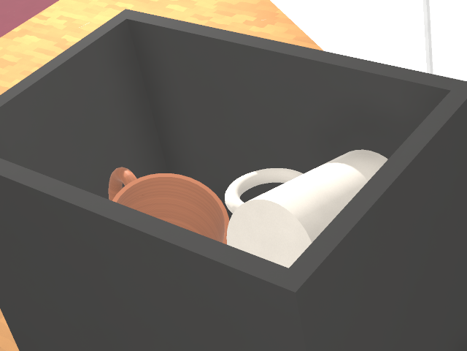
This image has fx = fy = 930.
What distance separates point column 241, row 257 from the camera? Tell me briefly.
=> 47.6 cm or so.
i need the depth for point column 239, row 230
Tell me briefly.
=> Around 56.1 cm.
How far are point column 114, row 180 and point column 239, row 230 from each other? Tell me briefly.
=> About 14.2 cm.
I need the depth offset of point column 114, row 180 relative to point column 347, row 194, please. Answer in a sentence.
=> The gap is 10.2 cm.
